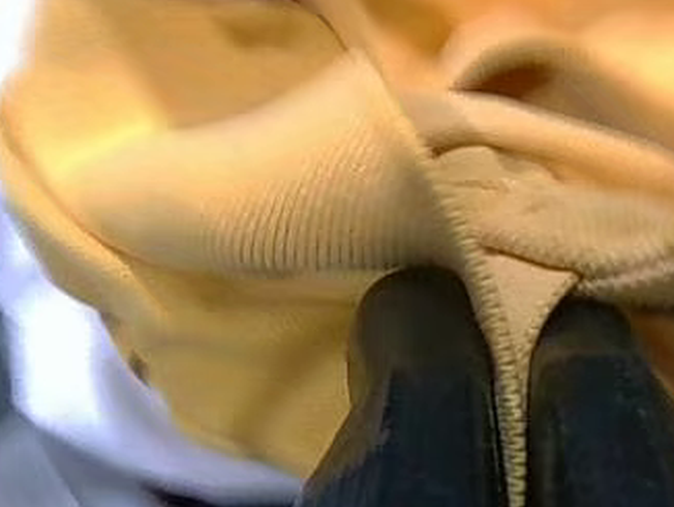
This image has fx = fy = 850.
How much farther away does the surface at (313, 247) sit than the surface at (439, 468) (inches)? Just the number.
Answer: 1.2
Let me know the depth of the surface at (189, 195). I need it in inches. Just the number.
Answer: 4.0
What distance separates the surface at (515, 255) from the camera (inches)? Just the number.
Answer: 3.2
